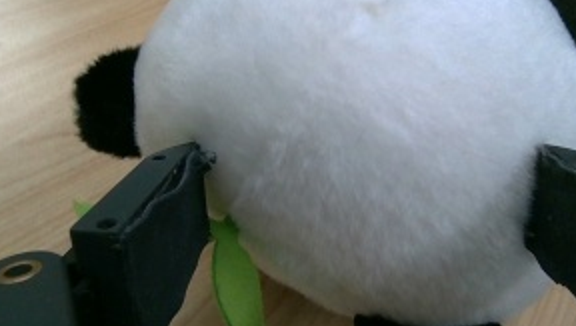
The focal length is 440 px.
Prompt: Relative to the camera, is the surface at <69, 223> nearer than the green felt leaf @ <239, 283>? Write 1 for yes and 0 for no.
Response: 0

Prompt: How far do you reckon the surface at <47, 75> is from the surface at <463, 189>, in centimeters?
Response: approximately 18.8 cm

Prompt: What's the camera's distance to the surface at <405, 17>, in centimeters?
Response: approximately 10.1 cm

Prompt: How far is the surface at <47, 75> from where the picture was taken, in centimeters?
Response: approximately 20.4 cm

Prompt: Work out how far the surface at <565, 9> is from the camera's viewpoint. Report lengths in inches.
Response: approximately 4.5 in

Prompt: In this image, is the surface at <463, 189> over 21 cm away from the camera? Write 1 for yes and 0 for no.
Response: 0

